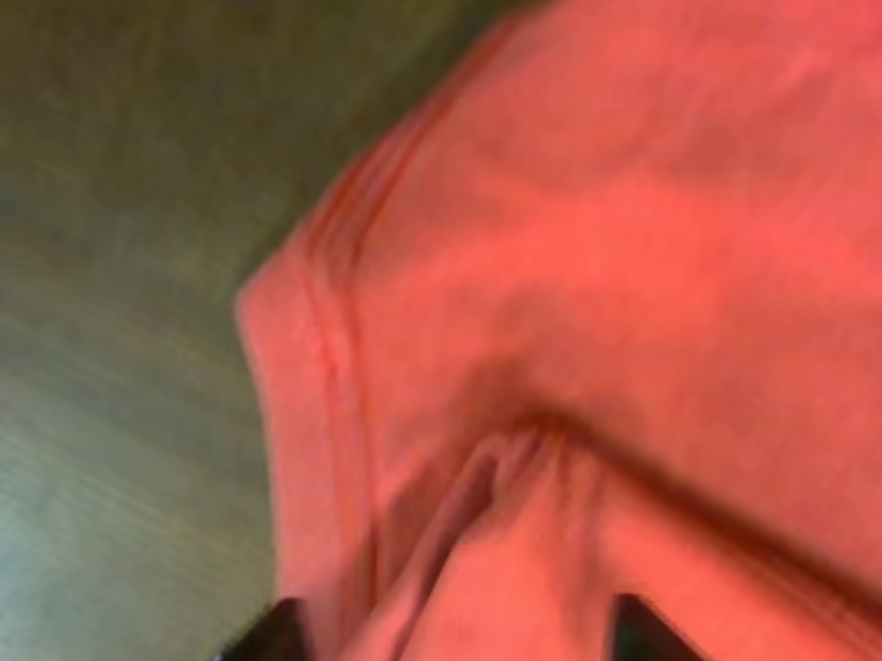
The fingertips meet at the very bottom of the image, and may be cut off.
TCP centering move for the fabric seen at 724,324 - 5.6 centimetres to the right, then 1.0 centimetres up.
